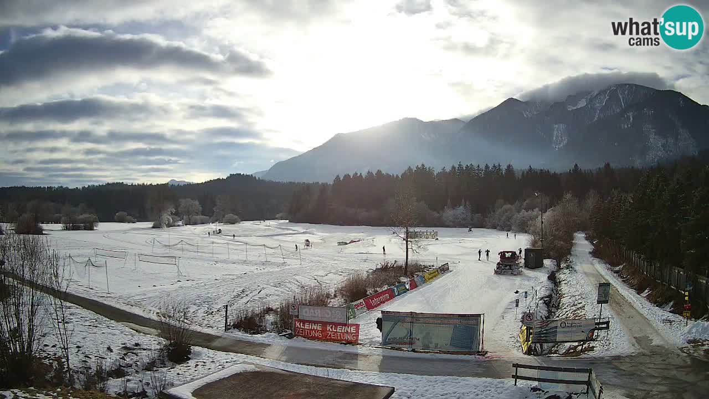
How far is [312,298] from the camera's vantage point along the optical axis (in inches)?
1257

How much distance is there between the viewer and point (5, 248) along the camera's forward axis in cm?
1512

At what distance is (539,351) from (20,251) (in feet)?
79.2

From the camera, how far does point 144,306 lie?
29.7m

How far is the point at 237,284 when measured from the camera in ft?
128

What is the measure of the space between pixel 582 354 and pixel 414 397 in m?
10.3

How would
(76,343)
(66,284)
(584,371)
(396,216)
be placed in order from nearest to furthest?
(584,371) → (76,343) → (66,284) → (396,216)

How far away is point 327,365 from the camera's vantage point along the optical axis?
64.0ft

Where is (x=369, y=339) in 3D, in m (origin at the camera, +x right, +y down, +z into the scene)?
(0.86, 8.15, 24.36)

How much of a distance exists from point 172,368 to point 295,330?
7176 mm

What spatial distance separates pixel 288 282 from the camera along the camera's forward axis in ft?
134

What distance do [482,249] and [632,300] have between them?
41.9 metres

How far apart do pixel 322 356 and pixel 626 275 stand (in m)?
38.3

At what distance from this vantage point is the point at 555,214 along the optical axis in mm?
69812

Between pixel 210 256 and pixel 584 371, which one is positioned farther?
pixel 210 256

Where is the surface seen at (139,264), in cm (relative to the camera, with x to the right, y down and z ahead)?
(-2387, 716, 4634)

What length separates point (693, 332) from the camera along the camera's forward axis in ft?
71.9

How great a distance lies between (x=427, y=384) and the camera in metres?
16.8

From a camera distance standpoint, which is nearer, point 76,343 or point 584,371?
point 584,371

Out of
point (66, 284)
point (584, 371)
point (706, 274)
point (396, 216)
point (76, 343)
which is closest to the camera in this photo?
point (584, 371)

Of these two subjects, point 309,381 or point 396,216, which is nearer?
point 309,381

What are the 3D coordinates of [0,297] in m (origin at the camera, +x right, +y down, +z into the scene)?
(-12.75, 3.54, 15.06)

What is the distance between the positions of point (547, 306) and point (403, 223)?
1914cm
